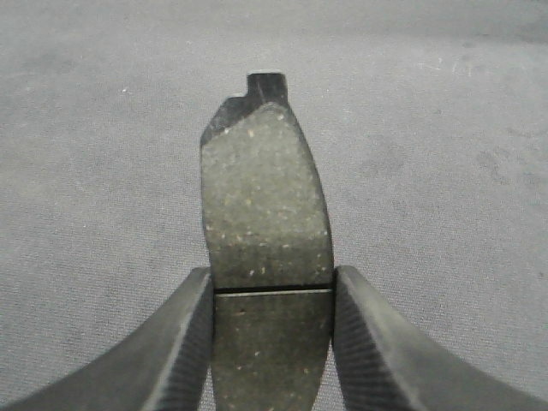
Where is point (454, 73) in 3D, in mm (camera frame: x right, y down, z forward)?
(227, -150, 535)

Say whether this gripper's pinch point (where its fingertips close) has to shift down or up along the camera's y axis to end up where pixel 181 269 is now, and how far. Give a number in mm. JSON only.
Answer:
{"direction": "down", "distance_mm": 37}

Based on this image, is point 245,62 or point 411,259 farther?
point 245,62

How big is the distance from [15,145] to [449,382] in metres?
0.513

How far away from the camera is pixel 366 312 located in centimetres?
8.9

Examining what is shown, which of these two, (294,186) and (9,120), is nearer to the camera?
(294,186)

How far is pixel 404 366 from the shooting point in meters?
0.071

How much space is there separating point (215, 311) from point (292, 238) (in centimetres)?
2.9

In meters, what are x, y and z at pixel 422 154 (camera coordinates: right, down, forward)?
(0.157, -0.040, 0.447)

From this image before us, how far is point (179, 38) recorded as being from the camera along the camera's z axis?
59.4 centimetres

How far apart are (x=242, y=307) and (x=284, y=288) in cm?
1.6

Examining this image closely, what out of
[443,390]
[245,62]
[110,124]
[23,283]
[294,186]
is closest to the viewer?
[443,390]

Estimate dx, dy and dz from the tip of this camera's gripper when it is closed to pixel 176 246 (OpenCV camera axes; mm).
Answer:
(-87, 19, 261)

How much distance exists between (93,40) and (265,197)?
586 mm

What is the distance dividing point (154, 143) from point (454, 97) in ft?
1.157

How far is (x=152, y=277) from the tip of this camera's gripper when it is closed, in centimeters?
26.6

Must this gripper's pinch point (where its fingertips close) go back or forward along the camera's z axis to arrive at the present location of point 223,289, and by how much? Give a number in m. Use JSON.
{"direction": "back", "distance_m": 0.021}

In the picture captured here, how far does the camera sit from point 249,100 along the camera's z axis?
0.359 feet

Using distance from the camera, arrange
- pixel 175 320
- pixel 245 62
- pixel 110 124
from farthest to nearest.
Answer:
pixel 245 62
pixel 110 124
pixel 175 320

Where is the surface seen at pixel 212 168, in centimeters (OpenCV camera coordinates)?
(-1.5, -0.6, 10.6)

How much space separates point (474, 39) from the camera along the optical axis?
581 millimetres

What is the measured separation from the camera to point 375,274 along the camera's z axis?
36.2 cm

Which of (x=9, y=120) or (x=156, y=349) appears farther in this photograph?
(x=9, y=120)

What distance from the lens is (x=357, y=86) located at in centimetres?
52.1

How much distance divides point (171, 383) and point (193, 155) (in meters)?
0.402

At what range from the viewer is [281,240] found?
4.26 inches

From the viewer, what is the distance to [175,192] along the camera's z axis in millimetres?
421
